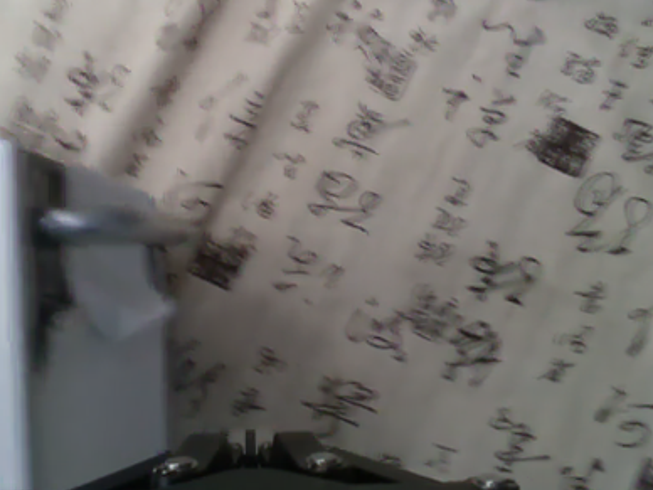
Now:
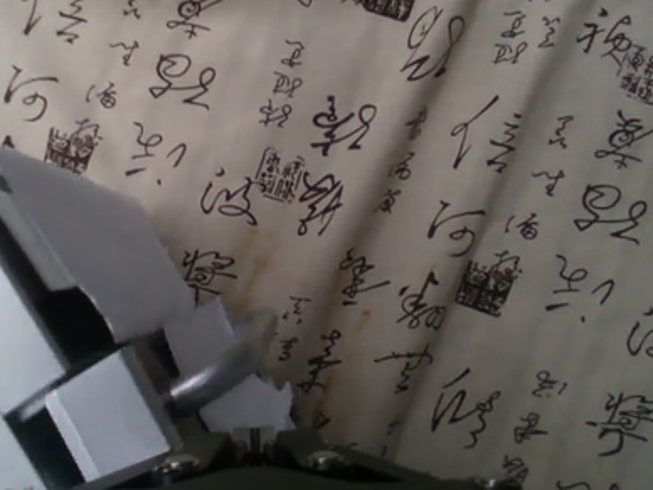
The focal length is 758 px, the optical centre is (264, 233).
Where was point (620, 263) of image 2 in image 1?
[348, 251]
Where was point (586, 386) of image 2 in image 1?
[306, 367]
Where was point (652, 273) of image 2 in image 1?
[376, 263]
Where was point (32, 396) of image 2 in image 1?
out of view
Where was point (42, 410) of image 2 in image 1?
out of view
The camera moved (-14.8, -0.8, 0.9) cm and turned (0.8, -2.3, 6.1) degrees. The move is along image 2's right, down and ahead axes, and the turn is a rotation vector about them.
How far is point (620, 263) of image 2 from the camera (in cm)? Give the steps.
In image 1: (348, 251)
Lens distortion: small
Without the rotation = (348, 251) rotated by (-0.8, 2.3, -6.1) degrees = (381, 251)
Shift in x = 381 - 620 = -239 px
Pixels from centre = 381 - 264 = 117 px
Depth = (focal length * move right - pixels from centre * move ahead) / shift = (758 * (-14.8) - 117 * 0.9) / (-239) = (-11218.4 - 105.3) / (-239) = -11323.7 / (-239) = 47.4 cm
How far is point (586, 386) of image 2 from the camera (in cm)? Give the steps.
In image 1: (306, 367)
Lens distortion: small
Without the rotation = (306, 367) rotated by (-0.8, 2.3, -6.1) degrees = (351, 372)
Shift in x = 351 - 586 = -235 px
Pixels from centre = 351 - 264 = 87 px
Depth = (focal length * move right - pixels from centre * move ahead) / shift = (758 * (-14.8) - 87 * 0.9) / (-235) = (-11218.4 - 78.3) / (-235) = -11296.7 / (-235) = 48.1 cm
